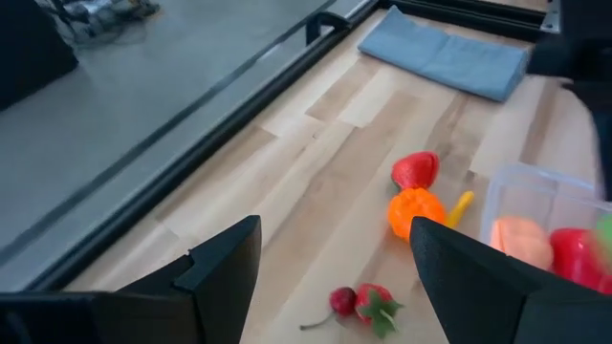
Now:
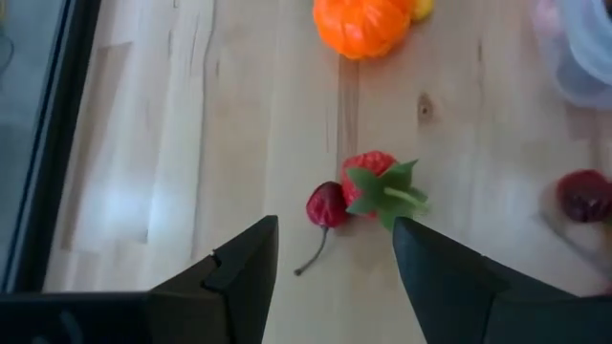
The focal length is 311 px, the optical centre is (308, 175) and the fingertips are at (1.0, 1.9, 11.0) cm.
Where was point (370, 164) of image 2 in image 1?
[381, 293]
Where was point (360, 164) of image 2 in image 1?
[376, 290]
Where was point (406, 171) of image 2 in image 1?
[396, 308]
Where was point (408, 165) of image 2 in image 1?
[399, 306]
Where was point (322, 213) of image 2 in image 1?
[339, 302]
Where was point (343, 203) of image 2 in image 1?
[354, 304]
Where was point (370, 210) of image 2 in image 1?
[367, 316]
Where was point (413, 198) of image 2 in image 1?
[394, 323]
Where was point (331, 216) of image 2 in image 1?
[343, 307]
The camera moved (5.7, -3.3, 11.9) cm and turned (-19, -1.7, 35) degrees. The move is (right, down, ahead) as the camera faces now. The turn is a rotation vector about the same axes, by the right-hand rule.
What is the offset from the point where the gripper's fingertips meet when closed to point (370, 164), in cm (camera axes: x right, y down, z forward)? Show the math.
Match in image 1: (381, 293)
Lens distortion: small
Corrected for the turn = (381, 293) rotated by (19, 1.7, -35) degrees = (410, 129)
Parallax in x = 410 − 370 = 40 px
Pixels from centre = 410 − 308 = 102 px
Depth = (focal length × move right − pixels from centre × move ahead) ÷ parallax = (311 × 5.7 − 102 × 11.9) ÷ 40 = (1772.7 − 1213.8) ÷ 40 = 558.9 ÷ 40 = 14.0 cm
Right of the camera = (x − centre x) × depth ÷ focal length = (370 − 308) × 14.0 ÷ 311 = 2.8 cm
Down from the camera = (y − centre y) × depth ÷ focal length = (164 − 175) × 14.0 ÷ 311 = -0.5 cm
Offset = (right, down, depth) − fingertips = (2.8, -0.5, 14.0) − (1.0, 1.9, 11.0) = (1.8, -2.4, 3.0) cm
Between the fingers? no
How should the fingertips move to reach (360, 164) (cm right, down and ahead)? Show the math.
Match in image 1: (376, 290)
Lens distortion: small
Corrected for the turn = (376, 290) rotated by (19, 1.7, -35) degrees = (404, 129)
Parallax in x = 404 − 360 = 44 px
Pixels from centre = 404 − 308 = 96 px
Depth = (focal length × move right − pixels from centre × move ahead) ÷ parallax = (311 × 5.7 − 96 × 11.9) ÷ 44 = (1772.7 − 1142.4) ÷ 44 = 630.3 ÷ 44 = 14.3 cm
Right of the camera = (x − centre x) × depth ÷ focal length = (360 − 308) × 14.3 ÷ 311 = 2.4 cm
Down from the camera = (y − centre y) × depth ÷ focal length = (164 − 175) × 14.3 ÷ 311 = -0.5 cm
Offset = (right, down, depth) − fingertips = (2.4, -0.5, 14.3) − (1.0, 1.9, 11.0) = (1.4, -2.4, 3.3) cm
Between the fingers? no
